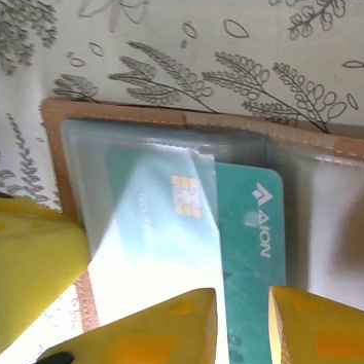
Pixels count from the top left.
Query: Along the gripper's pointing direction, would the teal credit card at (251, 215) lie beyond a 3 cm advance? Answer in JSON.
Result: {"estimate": false}
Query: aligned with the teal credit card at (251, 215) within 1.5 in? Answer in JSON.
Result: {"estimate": true}
